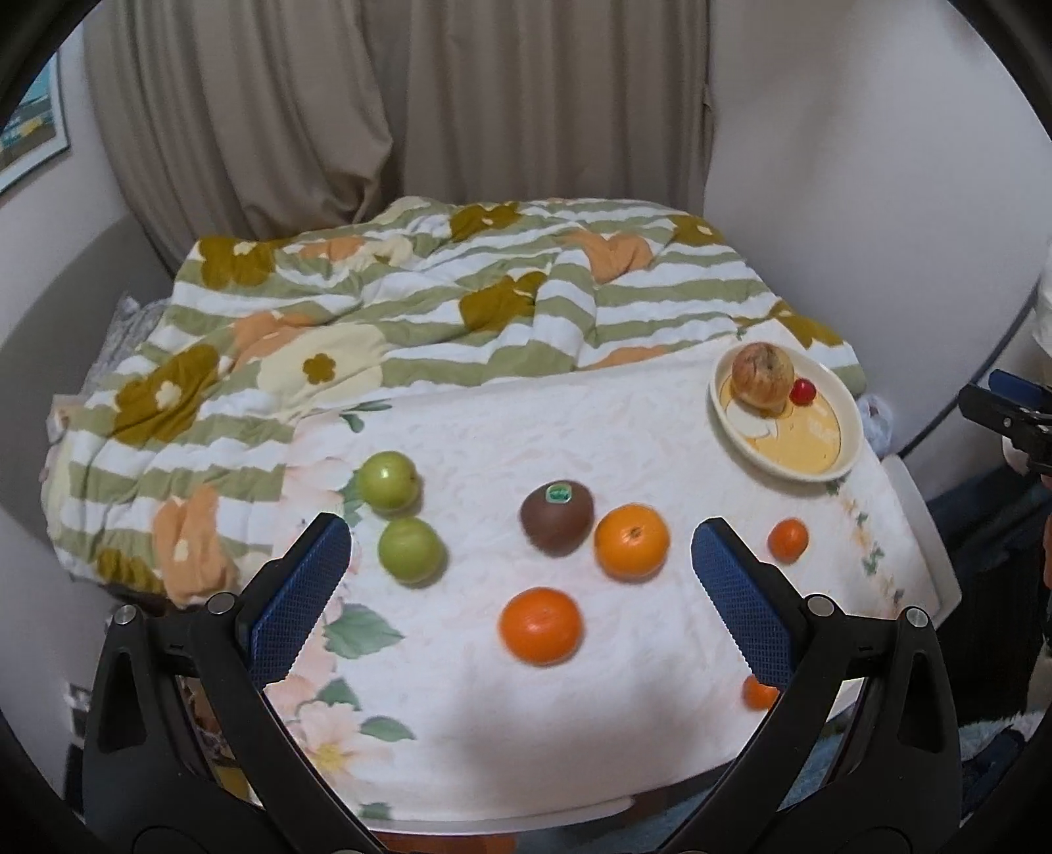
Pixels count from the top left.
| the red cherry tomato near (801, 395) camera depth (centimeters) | 38.8 |
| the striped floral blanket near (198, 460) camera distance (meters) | 0.593 |
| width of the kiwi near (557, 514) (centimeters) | 6.2 |
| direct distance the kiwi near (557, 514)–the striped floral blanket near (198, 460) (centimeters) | 71.9 |
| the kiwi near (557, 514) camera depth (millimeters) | 299 |
